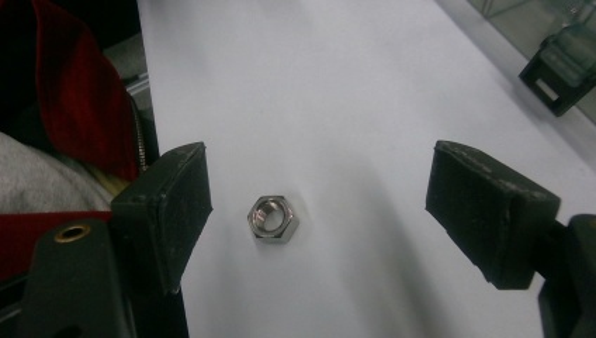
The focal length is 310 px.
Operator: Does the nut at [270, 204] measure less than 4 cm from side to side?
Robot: Yes.
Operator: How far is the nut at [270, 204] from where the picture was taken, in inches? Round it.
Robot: 6
